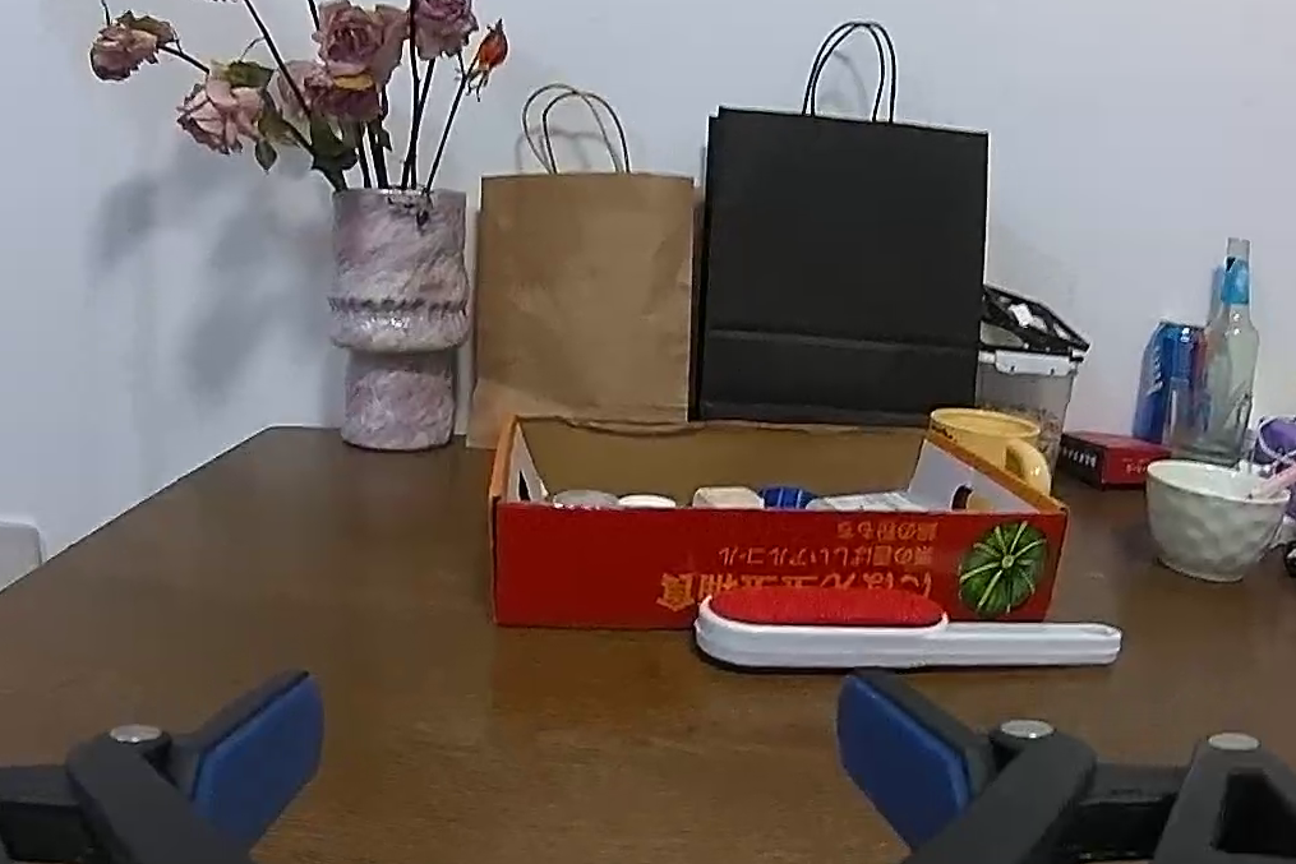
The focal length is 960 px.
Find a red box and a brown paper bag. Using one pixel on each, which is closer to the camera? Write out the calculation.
Red box: at (563, 566), depth ≈ 48.7 cm
Brown paper bag: at (585, 260), depth ≈ 86.4 cm
Comparison: 48.7 < 86.4
Closer: red box
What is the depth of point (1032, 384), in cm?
81.1
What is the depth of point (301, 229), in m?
0.935
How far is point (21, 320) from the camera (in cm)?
97.6
